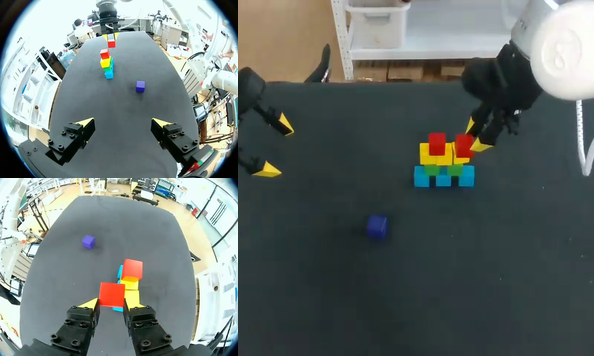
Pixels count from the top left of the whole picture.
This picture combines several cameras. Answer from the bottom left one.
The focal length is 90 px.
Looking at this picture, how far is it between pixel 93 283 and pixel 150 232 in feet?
0.97

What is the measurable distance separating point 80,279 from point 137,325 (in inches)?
8.64

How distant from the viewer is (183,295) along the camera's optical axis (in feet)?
0.86

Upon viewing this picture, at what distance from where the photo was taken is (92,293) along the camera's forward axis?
232 mm

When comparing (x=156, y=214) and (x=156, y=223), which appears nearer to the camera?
(x=156, y=223)

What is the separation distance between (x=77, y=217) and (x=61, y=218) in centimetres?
8.9

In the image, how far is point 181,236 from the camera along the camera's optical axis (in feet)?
1.29

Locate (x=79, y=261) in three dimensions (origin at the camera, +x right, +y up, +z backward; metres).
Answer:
(-0.120, 0.016, -0.262)

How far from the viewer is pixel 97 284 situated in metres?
0.24

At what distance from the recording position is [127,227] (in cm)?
34.4

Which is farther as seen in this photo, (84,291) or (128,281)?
(84,291)

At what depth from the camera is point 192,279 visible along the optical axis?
0.965ft

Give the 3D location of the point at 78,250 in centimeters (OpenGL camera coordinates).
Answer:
(-13.1, 5.4, -27.7)

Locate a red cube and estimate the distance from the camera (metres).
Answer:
(112,293), 0.107 metres

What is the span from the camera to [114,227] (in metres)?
0.34

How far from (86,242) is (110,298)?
0.693 ft

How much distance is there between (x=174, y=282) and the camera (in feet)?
0.91

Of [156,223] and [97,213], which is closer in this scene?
[97,213]
